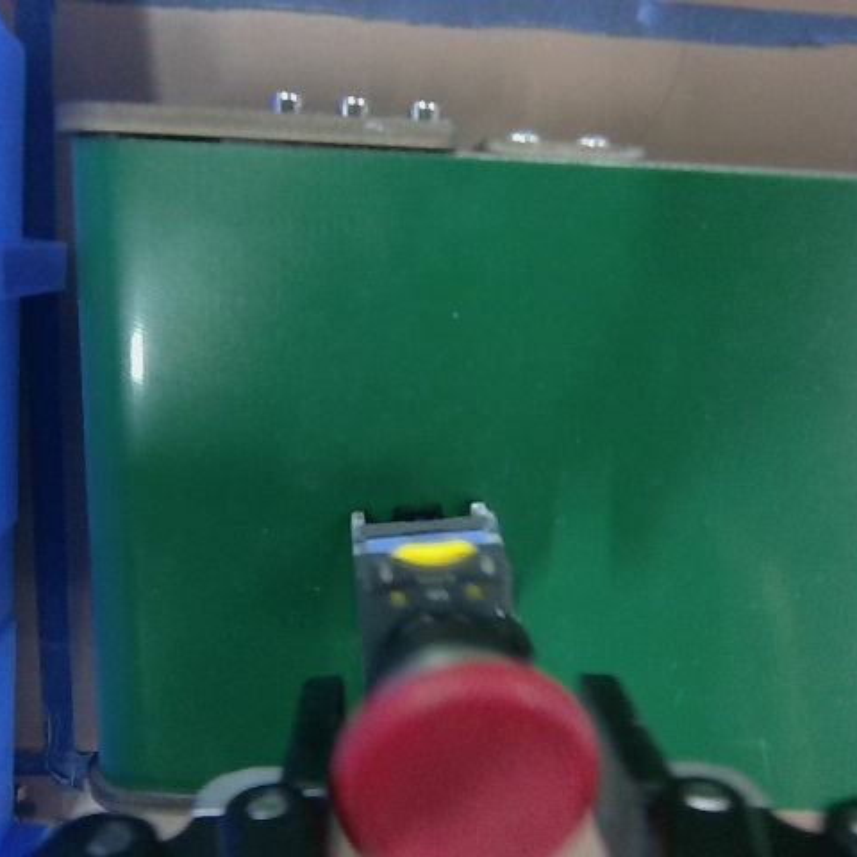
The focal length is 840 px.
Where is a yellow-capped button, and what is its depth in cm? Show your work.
Location: (429, 554)
Opposite edges: (395, 557), (475, 551)
Span in the image = √((475 − 395)² + (557 − 551)²) = 80 px
True span ≈ 1.5 cm
Distance = focal length × true span ÷ span in the image = 840 × 1.5 ÷ 80 = 15.8 cm
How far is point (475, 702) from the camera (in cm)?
11.9
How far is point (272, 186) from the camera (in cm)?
17.3
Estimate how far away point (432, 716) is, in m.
0.118
